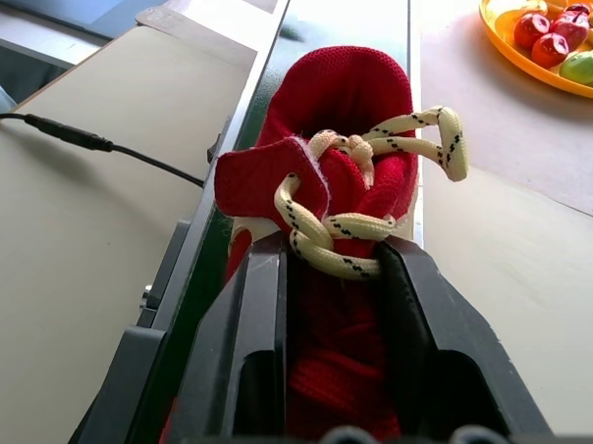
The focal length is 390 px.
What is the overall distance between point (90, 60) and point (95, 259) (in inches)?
6.98

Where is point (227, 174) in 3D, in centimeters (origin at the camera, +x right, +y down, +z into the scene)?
(-1.9, -1.3, 10.5)

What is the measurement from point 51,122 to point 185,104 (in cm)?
8.6

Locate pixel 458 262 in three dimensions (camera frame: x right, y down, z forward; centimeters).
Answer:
(9.7, 2.4, 23.4)

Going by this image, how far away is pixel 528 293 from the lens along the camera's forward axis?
230mm

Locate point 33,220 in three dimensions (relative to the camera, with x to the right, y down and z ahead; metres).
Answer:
(-0.148, -0.001, 0.217)

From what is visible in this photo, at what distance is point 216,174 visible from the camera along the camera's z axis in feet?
0.353

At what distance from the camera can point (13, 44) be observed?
1.473 feet

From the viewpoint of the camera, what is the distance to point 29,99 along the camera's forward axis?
265 mm

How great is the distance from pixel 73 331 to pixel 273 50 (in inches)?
6.87

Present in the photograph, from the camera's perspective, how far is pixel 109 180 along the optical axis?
238 millimetres

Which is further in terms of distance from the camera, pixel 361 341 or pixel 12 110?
pixel 12 110

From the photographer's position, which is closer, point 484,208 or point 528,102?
point 484,208

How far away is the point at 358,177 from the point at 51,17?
55.1 centimetres

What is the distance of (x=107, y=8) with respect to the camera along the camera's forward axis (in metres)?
0.492

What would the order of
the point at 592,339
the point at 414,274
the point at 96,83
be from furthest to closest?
the point at 96,83 > the point at 592,339 > the point at 414,274

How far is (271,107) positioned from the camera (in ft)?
0.349

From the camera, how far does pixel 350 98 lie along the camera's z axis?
10.4 centimetres

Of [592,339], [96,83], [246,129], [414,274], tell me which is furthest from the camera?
[96,83]

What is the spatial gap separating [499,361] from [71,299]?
7.88 inches

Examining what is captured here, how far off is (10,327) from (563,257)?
12.55 inches

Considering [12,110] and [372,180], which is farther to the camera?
[12,110]

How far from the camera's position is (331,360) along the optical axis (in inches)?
2.94
